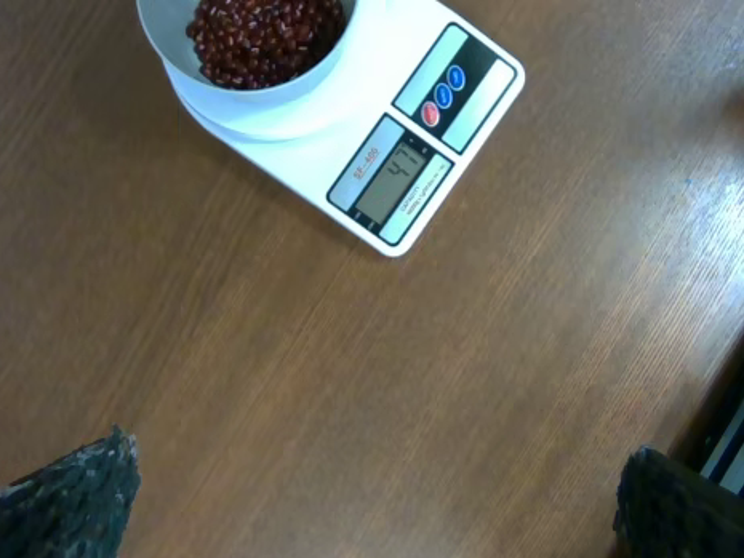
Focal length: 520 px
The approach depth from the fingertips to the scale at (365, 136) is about twenty-seven centimetres.
